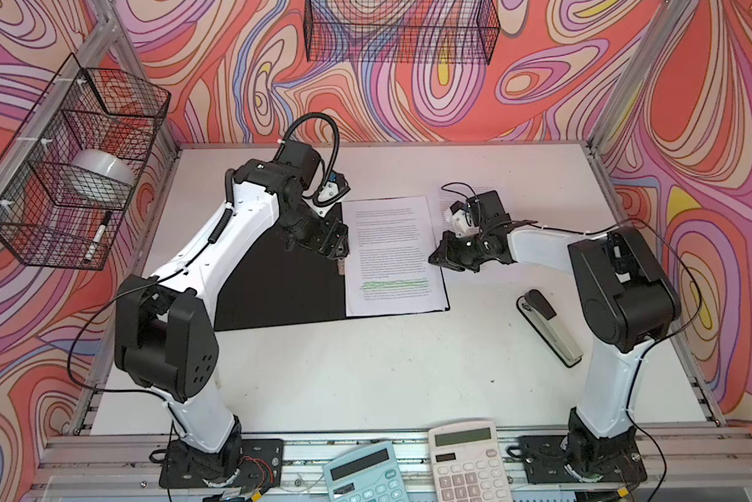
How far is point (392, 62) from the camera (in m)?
1.103
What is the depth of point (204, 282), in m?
0.480
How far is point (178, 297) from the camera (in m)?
0.455
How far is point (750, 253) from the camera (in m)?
0.772
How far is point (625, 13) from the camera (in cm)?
99.7
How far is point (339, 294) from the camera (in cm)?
94.5
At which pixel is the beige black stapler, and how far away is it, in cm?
(533, 302), 89.7 cm
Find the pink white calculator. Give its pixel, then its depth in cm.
(473, 489), 70.9 cm
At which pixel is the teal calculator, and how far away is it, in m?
(368, 491), 0.700 m
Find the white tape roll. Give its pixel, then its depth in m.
(123, 170), 0.755 m
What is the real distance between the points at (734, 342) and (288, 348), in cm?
83.0
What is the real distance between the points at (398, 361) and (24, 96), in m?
0.802
